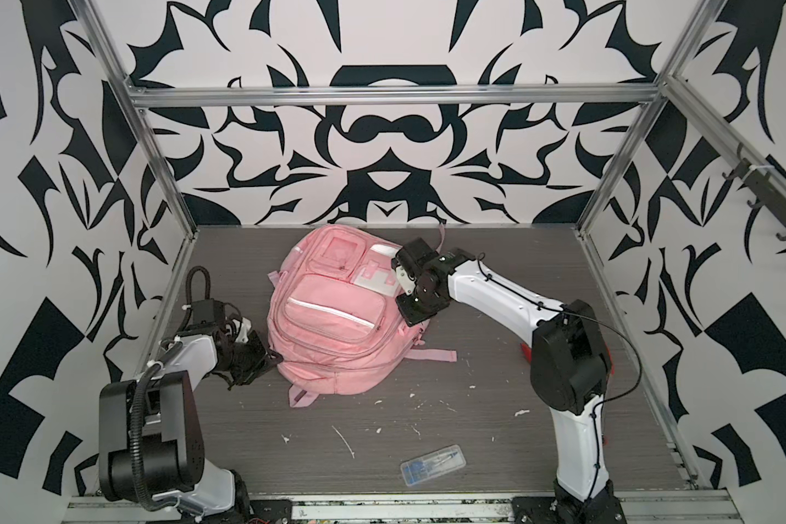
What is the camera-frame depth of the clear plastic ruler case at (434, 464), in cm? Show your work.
Edges: (402, 476), (465, 453)
True size ≈ 13.4 cm
Size in pixels = √((465 - 402)² + (476 - 453)²) = 67 px
Focal length ≈ 420 px
Distance from the camera = focal length · true size / size in pixels = 420 · 13.4 / 67 = 84.0 cm
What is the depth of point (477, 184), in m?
1.186
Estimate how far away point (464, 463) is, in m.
0.811
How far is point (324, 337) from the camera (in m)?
0.887
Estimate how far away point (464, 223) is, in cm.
128.8
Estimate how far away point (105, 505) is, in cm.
78.8
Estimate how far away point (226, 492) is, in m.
0.633
